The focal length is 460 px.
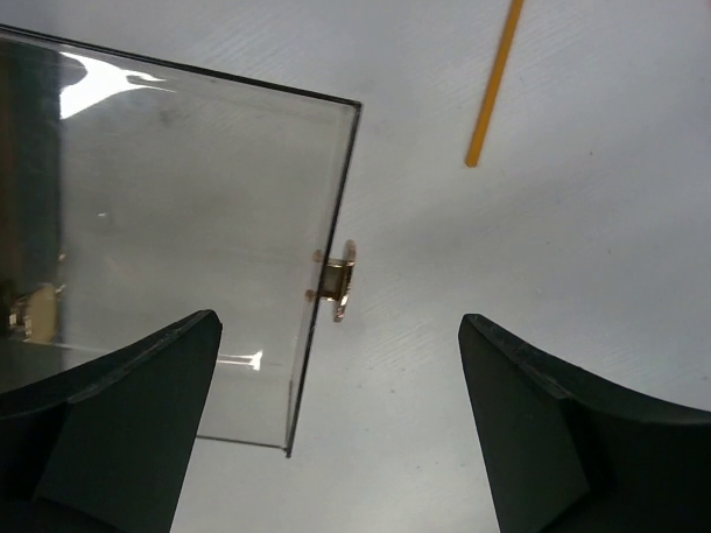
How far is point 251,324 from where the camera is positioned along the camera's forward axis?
33.0 cm

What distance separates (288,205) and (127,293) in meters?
0.13

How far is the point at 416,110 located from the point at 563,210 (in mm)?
117

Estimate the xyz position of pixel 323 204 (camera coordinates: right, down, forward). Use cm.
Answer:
(-2.1, -4.1, 30.2)

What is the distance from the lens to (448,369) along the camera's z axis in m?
0.34

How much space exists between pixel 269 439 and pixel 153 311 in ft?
0.44

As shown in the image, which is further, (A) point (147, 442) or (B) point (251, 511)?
(B) point (251, 511)

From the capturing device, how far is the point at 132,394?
93 millimetres

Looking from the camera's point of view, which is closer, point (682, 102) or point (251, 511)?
point (682, 102)

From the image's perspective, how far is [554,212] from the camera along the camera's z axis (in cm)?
30.1

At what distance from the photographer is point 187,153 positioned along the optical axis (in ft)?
0.96

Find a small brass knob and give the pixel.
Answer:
(337, 281)

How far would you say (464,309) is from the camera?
32.3 cm

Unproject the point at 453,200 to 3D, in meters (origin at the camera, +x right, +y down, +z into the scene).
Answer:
(0.065, -0.044, 0.300)

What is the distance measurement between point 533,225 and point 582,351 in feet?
0.34

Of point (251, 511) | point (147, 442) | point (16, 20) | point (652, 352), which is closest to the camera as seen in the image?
point (147, 442)

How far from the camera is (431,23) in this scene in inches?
10.58

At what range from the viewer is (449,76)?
0.28 m
